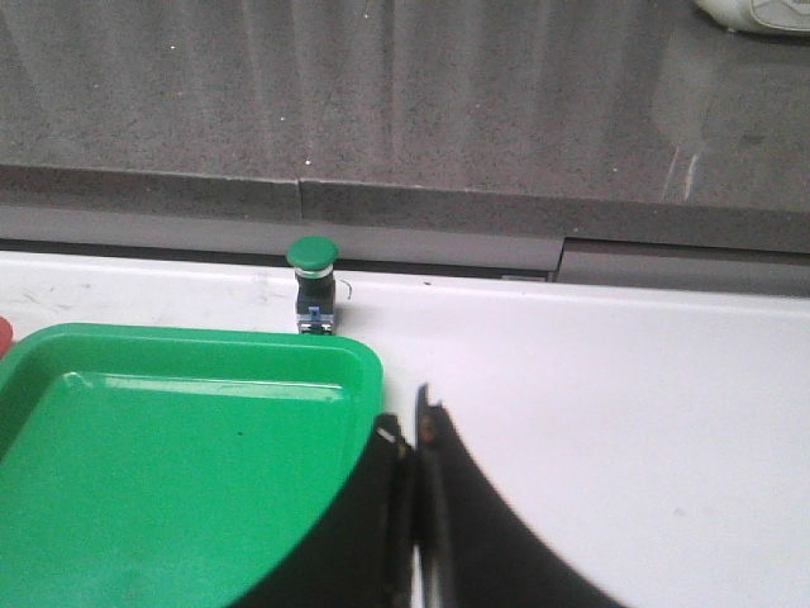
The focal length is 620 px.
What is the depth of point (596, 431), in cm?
43.7
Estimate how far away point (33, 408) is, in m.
0.432
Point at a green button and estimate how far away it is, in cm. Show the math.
Pixel: (310, 252)
Endpoints: (287, 253), (337, 253)
Apparent size = 337 - 287 = 50 px
Actual size ≈ 3.6 cm
Distance from the camera = focal length × actual size / apparent size = 620 × 3.6 / 50 = 44.6 cm
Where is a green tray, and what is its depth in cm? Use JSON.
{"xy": [172, 459], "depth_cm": 40.6}
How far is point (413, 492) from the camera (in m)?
0.093
